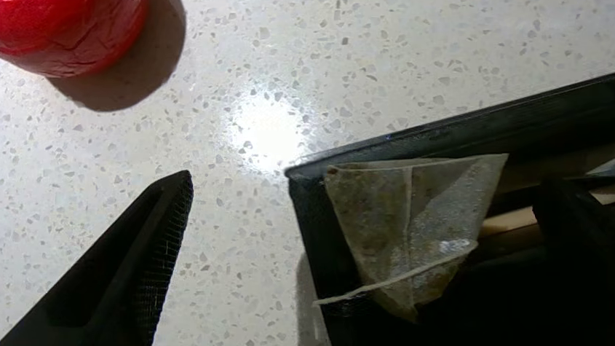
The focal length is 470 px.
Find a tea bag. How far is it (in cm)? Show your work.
Position in the image: (410, 231)
Opposite edges: (415, 158), (423, 303)
Apparent size = √((423 - 415)² + (303 - 158)²) = 145 px
Physical size ≈ 3.6 cm
Distance = focal length × physical size / apparent size = 470 × 3.6 / 145 = 11.7 cm
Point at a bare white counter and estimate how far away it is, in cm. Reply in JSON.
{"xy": [43, 183], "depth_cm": 22.5}
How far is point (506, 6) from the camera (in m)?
0.208
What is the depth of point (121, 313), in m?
0.081
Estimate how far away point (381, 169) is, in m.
0.112
